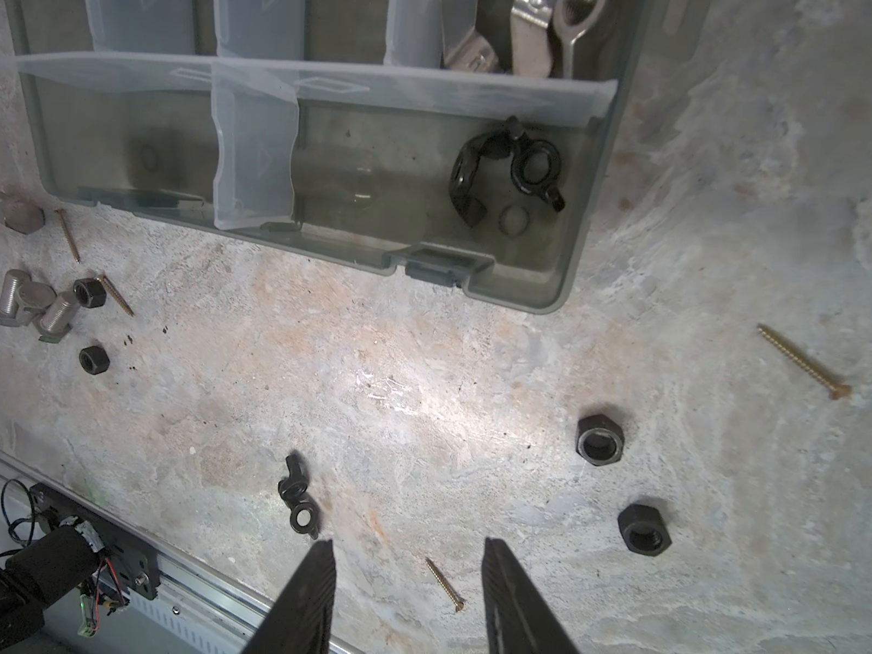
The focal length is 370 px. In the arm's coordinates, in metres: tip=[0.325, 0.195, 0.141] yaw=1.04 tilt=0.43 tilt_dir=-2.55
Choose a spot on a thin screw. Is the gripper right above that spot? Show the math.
Thin screw: at (111, 289)
Going straight down, the gripper lands at: (488, 384)
Gap right in the picture ≈ -0.305 m
Gap up in the picture ≈ 0.037 m
Picture right, in the arm's axes = (cos(yaw), sin(yaw)) = (cos(1.04), sin(1.04)) = (0.506, 0.862)
Picture up, in the arm's axes = (-sin(yaw), cos(yaw)) = (-0.862, 0.506)
Move = gap right * picture right + gap up * picture up = -0.305 * (0.506, 0.862) + 0.037 * (-0.862, 0.506) = (-0.186, -0.244) m
New position = tip + move = (0.325, 0.195) + (-0.186, -0.244) = (0.139, -0.049) m
Length of the move = sqrt((-0.186)^2 + (-0.244)^2) = 0.307 m
Lined up (within 0.02 m)? 0.307 >= 0.02, so no
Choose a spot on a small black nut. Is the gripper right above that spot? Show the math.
Small black nut: at (641, 525)
Going straight down, the gripper lands at: (488, 384)
Gap right in the picture ≈ 0.083 m
Gap up in the picture ≈ -0.057 m
Picture right, in the arm's axes = (cos(yaw), sin(yaw)) = (cos(1.04), sin(1.04)) = (0.506, 0.862)
Picture up, in the arm's axes = (-sin(yaw), cos(yaw)) = (-0.862, 0.506)
Move = gap right * picture right + gap up * picture up = 0.083 * (0.506, 0.862) + (-0.057) * (-0.862, 0.506) = (0.091, 0.043) m
New position = tip + move = (0.325, 0.195) + (0.091, 0.043) = (0.416, 0.238) m
Length of the move = sqrt(0.091^2 + 0.043^2) = 0.101 m
Lined up (within 0.02 m)? 0.101 >= 0.02, so no
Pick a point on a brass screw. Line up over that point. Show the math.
Brass screw: at (460, 603)
Going straight down, the gripper lands at: (488, 384)
Gap right in the picture ≈ -0.010 m
Gap up in the picture ≈ -0.159 m
Picture right, in the arm's axes = (cos(yaw), sin(yaw)) = (cos(1.04), sin(1.04)) = (0.506, 0.862)
Picture up, in the arm's axes = (-sin(yaw), cos(yaw)) = (-0.862, 0.506)
Move = gap right * picture right + gap up * picture up = -0.010 * (0.506, 0.862) + (-0.159) * (-0.862, 0.506) = (0.132, -0.089) m
New position = tip + move = (0.325, 0.195) + (0.132, -0.089) = (0.457, 0.106) m
Length of the move = sqrt(0.132^2 + (-0.089)^2) = 0.159 m
Lined up already (within 0.02 m)? 0.159 >= 0.02, so no
